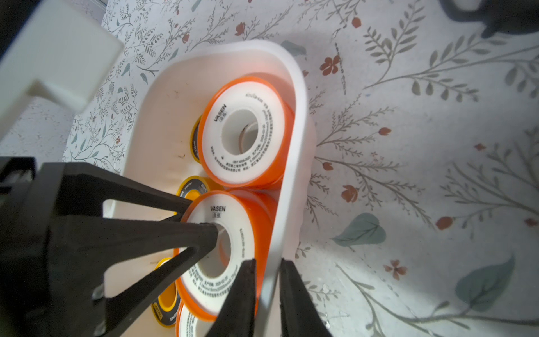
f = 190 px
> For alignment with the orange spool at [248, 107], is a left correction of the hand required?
yes
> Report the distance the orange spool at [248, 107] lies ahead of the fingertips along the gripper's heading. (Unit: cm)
7
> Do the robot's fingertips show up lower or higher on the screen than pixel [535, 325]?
higher
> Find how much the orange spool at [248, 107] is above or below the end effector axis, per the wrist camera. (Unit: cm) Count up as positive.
6
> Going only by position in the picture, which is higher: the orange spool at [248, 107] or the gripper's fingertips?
the orange spool at [248, 107]
